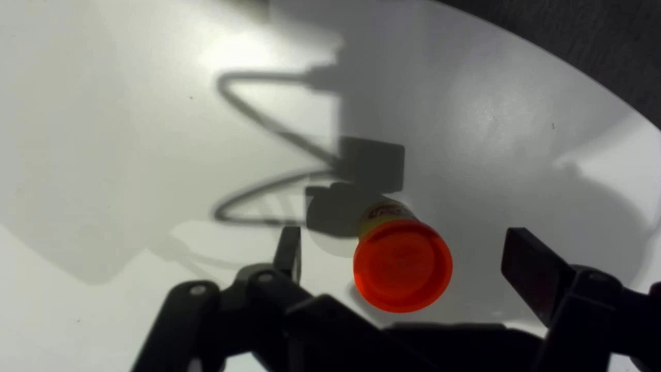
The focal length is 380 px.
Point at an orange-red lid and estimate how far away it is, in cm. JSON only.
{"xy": [403, 264], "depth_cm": 20.2}
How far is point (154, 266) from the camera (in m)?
0.255
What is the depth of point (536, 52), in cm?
21.5
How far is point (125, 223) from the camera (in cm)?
24.5
